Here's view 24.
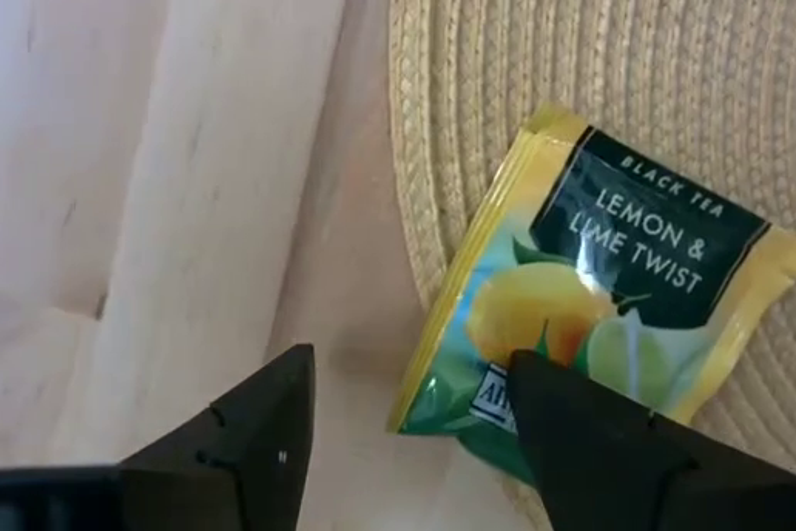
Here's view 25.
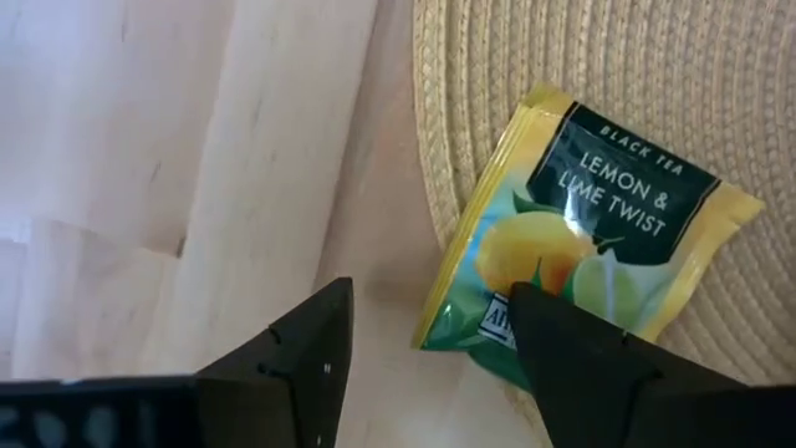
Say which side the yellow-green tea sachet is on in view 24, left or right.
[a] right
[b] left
[a]

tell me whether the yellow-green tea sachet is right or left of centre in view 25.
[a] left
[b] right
[b]

